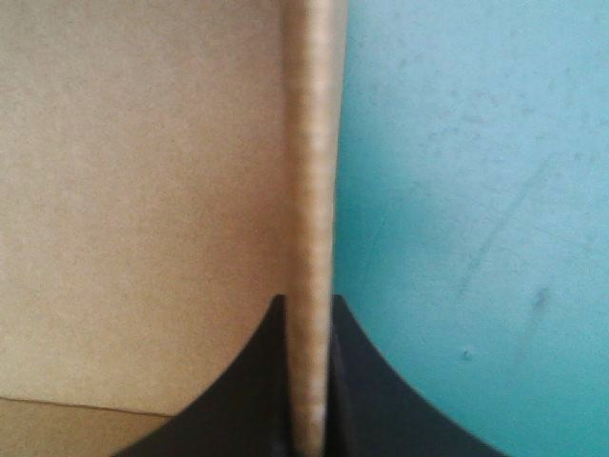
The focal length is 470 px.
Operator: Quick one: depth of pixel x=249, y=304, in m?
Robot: Pixel x=249, y=304 appears at a camera distance of 0.189 m.
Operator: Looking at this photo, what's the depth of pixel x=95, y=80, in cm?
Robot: Seen from the camera, pixel x=95, y=80 lies at a depth of 17.4 cm.
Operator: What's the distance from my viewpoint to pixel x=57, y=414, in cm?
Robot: Pixel x=57, y=414 is at a depth of 20.5 cm.
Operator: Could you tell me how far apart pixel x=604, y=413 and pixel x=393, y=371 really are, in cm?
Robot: The vector from pixel x=604, y=413 to pixel x=393, y=371 has a length of 17.0 cm.
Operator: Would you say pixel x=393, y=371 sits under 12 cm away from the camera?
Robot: yep
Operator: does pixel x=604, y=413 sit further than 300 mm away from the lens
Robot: nope
